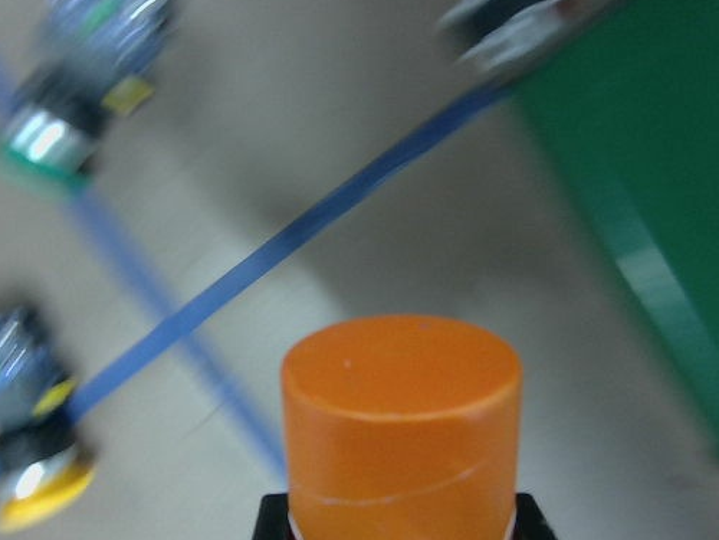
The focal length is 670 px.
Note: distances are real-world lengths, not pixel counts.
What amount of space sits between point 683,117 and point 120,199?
0.21 m

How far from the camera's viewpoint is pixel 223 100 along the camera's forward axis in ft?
0.88

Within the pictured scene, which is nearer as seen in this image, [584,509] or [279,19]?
[279,19]

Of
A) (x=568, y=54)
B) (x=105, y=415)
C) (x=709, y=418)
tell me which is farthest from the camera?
(x=105, y=415)

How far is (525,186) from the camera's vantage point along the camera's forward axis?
27.4 centimetres

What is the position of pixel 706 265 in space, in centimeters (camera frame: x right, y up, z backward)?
(10.7, 0.1, -20.8)

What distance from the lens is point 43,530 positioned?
11.75 inches

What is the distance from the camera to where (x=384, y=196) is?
0.28m

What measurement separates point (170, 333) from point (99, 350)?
0.105 ft

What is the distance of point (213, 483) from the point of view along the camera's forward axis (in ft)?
0.97

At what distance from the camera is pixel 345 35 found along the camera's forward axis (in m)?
0.26

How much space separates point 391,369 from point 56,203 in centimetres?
20.4

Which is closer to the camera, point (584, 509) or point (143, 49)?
point (143, 49)

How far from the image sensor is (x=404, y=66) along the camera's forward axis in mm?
266

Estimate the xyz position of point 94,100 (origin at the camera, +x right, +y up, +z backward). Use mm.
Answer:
(-97, 62, -243)

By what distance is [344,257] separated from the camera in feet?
0.92

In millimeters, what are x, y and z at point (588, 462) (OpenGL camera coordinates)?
(102, -86, -297)

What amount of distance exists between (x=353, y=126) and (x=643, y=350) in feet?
0.51

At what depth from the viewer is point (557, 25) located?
0.648ft

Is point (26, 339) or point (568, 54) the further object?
point (26, 339)

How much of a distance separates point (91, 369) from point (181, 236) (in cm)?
7.2

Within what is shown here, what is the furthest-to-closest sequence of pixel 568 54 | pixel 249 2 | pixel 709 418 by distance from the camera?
pixel 249 2
pixel 709 418
pixel 568 54

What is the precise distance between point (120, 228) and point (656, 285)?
0.670 ft
